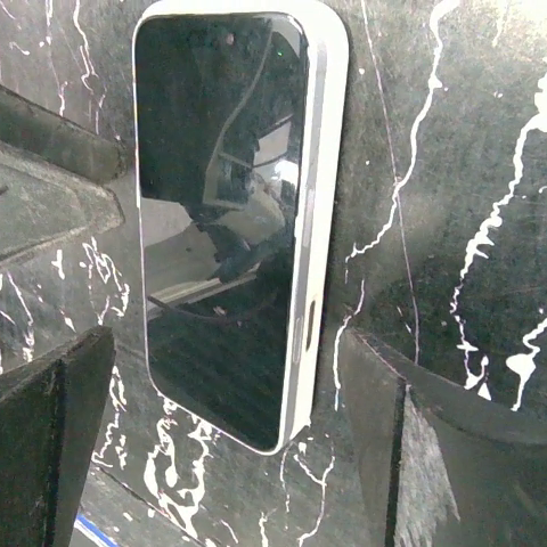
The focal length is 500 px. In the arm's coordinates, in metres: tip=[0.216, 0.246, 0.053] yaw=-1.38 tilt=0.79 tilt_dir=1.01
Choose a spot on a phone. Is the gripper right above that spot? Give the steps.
Phone: pixel (237, 62)
Going straight down, the gripper lands at: (257, 316)
Error right in the picture: about -0.007 m
Error up in the picture: about 0.078 m
Picture right, in the arm's axes = (cos(yaw), sin(yaw)) = (cos(-1.38), sin(-1.38)) = (0.190, -0.982)
Picture up, in the arm's axes = (-sin(yaw), cos(yaw)) = (0.982, 0.190)
Move = error right * picture right + error up * picture up = -0.007 * (0.190, -0.982) + 0.078 * (0.982, 0.190) = (0.075, 0.022) m
Goal = tip + move = (0.216, 0.246) + (0.075, 0.022) = (0.291, 0.268) m
Length of the move = sqrt(0.075^2 + 0.022^2) = 0.078 m
Lined up (within 0.02 m)? 0.078 >= 0.02, so no
